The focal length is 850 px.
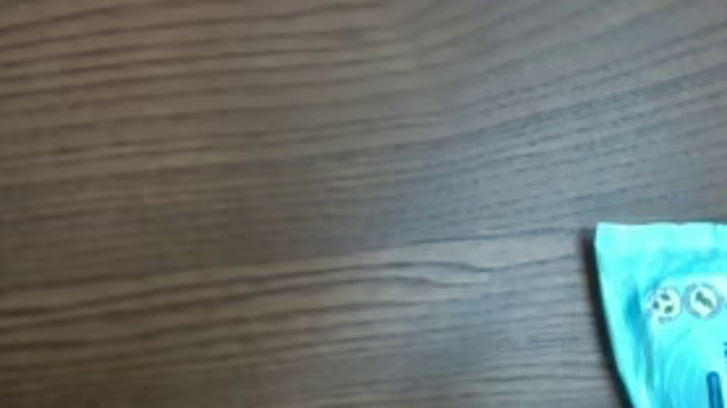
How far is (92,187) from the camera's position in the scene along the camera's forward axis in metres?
0.341

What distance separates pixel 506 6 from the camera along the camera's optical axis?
34.6 centimetres

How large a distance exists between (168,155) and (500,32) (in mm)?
138

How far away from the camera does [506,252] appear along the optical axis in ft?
1.094

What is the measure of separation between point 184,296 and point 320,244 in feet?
0.181

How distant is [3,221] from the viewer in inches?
13.39

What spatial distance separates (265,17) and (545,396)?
0.606 ft

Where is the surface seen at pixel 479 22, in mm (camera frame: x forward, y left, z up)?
(345, -48, 72)

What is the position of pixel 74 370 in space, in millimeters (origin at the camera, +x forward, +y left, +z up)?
(333, 107, -63)

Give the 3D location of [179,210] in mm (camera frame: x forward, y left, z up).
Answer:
(339, 69, -3)

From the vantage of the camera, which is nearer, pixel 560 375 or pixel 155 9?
pixel 560 375

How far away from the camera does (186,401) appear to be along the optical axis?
33.0cm

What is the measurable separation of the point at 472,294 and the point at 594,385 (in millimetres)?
62

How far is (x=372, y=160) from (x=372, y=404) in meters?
0.095

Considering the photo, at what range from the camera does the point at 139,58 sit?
0.346m

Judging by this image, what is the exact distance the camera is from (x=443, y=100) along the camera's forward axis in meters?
0.341

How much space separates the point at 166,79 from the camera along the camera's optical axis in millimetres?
345

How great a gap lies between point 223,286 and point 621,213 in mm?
159

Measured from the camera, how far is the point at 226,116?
0.343m
